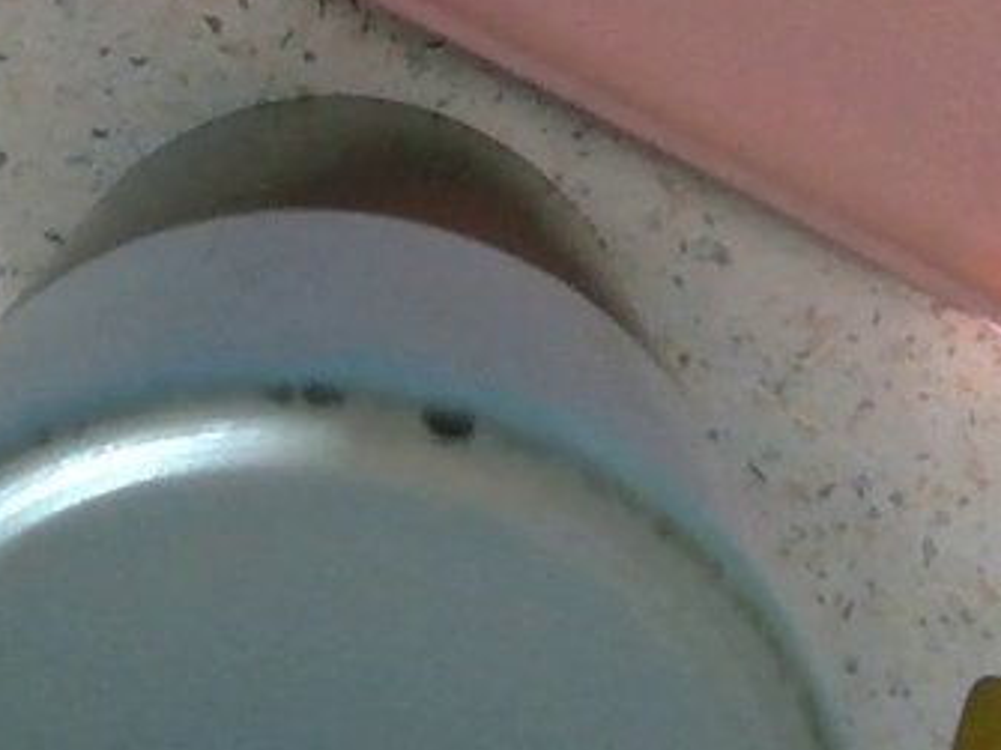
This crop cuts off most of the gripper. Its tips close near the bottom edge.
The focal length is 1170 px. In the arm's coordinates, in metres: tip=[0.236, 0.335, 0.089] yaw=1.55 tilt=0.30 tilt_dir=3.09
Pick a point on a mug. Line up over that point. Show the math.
Mug: pixel (297, 625)
Going straight down, the gripper lands at: (377, 742)
Error right in the image: about -0.004 m
Error up in the image: about 0.021 m
Image right, in the arm's axes = (cos(yaw), sin(yaw)) = (cos(1.55), sin(1.55)) = (0.021, 1.000)
Image up, in the arm's axes = (-sin(yaw), cos(yaw)) = (-1.000, 0.021)
Move = error right * image right + error up * image up = -0.004 * (0.021, 1.000) + 0.021 * (-1.000, 0.021) = (-0.021, -0.004) m
Target = tip + move = (0.236, 0.335) + (-0.021, -0.004) = (0.215, 0.331) m
Length of the move = sqrt((-0.021)^2 + (-0.004)^2) = 0.021 m
Already lined up (within 0.02 m)? 0.021 >= 0.02, so no
